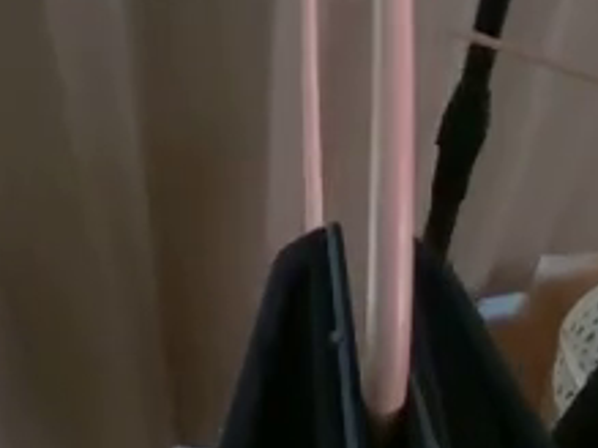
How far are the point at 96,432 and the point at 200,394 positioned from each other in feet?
0.540

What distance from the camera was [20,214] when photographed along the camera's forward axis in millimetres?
864

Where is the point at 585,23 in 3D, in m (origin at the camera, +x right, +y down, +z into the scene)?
(0.374, -0.259, 1.179)

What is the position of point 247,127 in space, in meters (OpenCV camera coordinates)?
(-0.051, -0.095, 0.898)

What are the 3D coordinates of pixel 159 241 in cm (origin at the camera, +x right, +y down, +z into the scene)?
(-15.9, 2.1, 102.2)

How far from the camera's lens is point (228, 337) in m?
1.114

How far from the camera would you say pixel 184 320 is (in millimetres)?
1108

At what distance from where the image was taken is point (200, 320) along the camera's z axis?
3.617 ft

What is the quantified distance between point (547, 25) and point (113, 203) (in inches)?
22.89

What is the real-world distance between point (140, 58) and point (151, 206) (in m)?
0.184

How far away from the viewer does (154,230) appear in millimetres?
1014

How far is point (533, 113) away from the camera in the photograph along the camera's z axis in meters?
1.230

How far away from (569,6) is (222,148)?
499mm

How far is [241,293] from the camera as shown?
1055 mm

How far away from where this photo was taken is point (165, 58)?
0.864 metres

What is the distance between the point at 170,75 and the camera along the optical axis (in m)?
0.875

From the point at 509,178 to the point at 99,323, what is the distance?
0.647 m
